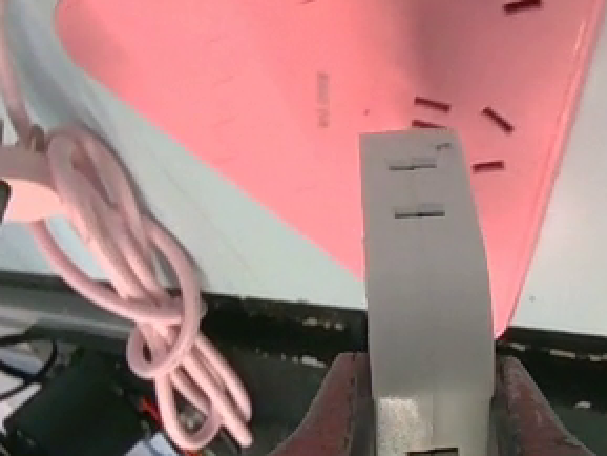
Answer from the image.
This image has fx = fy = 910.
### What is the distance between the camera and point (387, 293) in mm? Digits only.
120

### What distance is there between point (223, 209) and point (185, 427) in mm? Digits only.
158

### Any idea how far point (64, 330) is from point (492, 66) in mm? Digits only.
447

